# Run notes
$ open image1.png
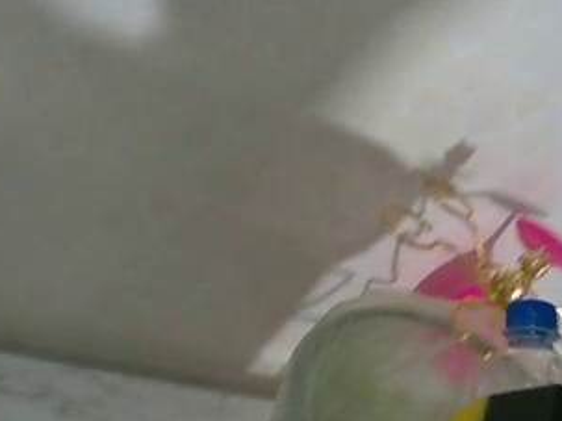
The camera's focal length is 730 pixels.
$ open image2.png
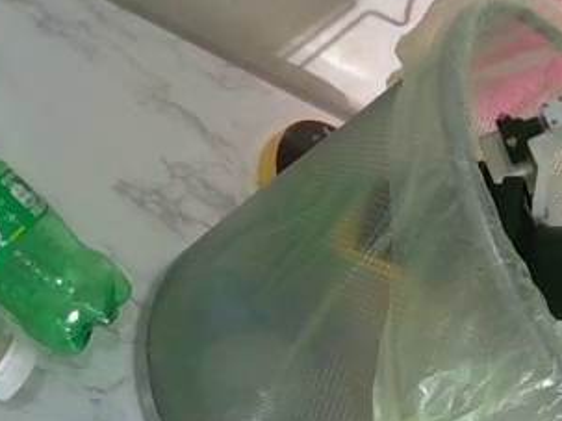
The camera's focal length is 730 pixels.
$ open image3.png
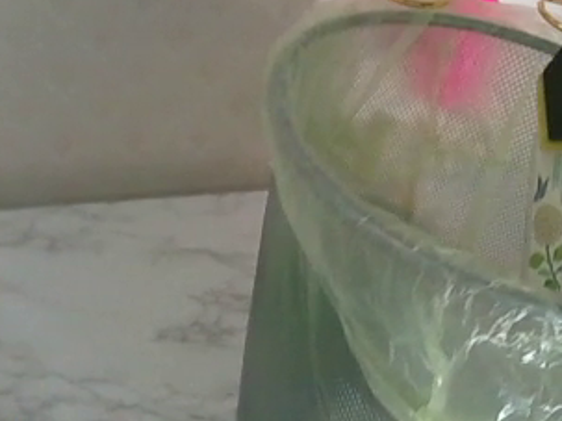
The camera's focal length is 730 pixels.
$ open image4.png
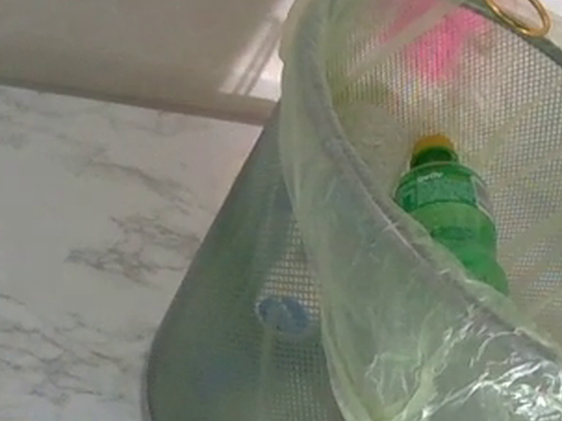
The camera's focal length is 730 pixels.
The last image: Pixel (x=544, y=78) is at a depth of 447 millimeters.
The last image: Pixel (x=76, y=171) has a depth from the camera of 584 millimeters.
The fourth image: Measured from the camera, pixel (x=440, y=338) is 250 millimeters away.
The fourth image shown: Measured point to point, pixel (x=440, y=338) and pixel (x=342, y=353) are 53 millimeters apart.
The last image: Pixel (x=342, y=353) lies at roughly 291 millimeters from the camera.
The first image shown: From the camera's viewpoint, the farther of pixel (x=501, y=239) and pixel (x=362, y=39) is pixel (x=501, y=239).
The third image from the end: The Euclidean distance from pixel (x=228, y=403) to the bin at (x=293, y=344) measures 64 millimeters.
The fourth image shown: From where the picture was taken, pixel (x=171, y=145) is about 652 millimeters away.
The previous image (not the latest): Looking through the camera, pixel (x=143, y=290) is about 615 millimeters away.
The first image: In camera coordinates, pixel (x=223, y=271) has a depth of 694 millimeters.
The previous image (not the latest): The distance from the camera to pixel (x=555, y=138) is 325 millimeters.
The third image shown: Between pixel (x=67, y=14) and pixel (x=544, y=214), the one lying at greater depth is pixel (x=67, y=14).
